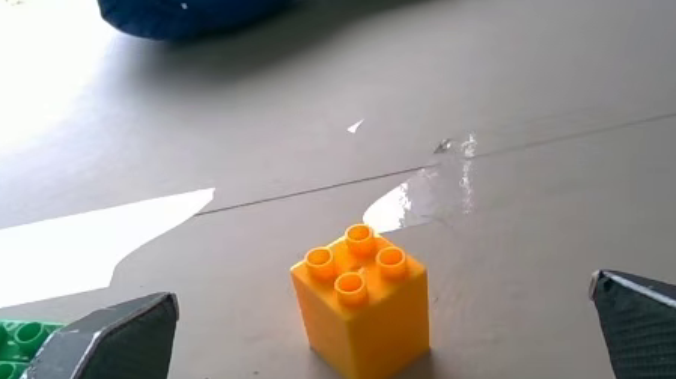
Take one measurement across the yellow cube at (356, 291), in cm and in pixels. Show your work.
Real size ≈ 4.8 cm
Edges: (325, 247), (408, 363)
Size in pixels = √((408 - 325)² + (363 - 247)²) = 143 px
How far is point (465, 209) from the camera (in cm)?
26.1
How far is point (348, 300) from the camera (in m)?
0.17
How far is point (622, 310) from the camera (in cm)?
9.3
